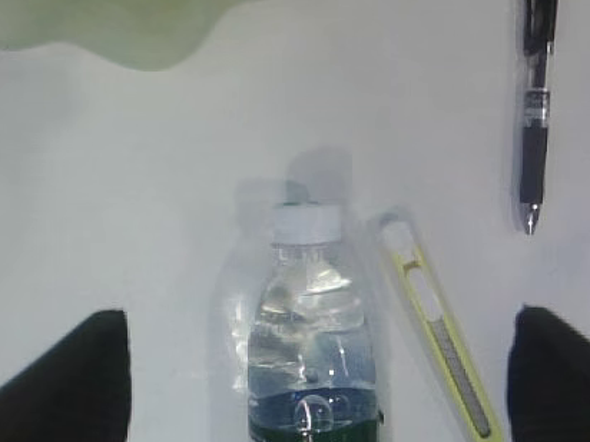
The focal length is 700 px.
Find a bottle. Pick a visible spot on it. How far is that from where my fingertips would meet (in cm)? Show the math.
Where the fingertips would meet: pixel (320, 358), depth ≈ 12.0 cm
Bottle: pixel (314, 412), depth ≈ 30.1 cm
Forward = object depth - fingertip depth = 30.1 - 12.0 = 18.1 cm
Right of the fingertips ≈ 0.1 cm
Down from the fingertips ≈ 7.0 cm
Distance = √(forward² + right² + down²) = √(18.1² + 0.1² + 7.0²) = 19.4 cm
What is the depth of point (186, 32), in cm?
34.9
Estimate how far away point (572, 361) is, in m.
0.10
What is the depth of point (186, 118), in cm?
35.1
